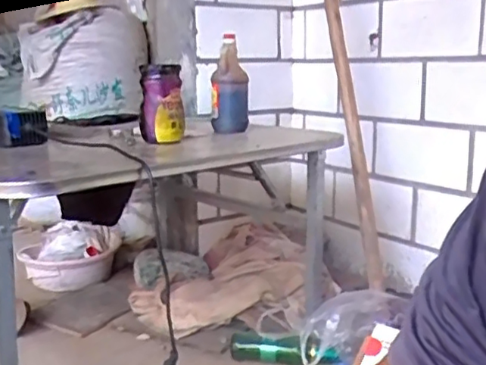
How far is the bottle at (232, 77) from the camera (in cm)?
130.8
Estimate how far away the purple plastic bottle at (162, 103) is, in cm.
115.5
